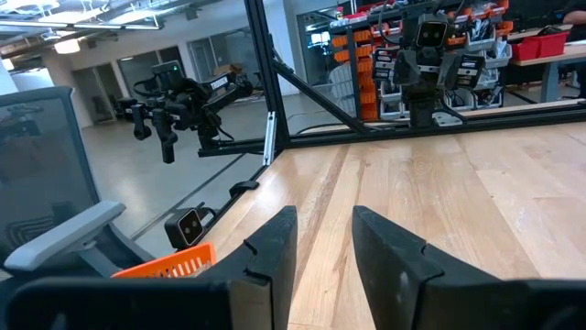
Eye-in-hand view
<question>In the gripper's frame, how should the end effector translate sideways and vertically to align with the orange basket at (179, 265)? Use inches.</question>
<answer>Left 5 inches, then down 6 inches</answer>
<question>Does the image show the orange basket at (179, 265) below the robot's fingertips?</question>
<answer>Yes</answer>
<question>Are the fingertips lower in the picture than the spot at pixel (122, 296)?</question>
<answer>No</answer>
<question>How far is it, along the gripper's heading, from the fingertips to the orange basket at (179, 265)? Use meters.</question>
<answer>0.17 meters</answer>
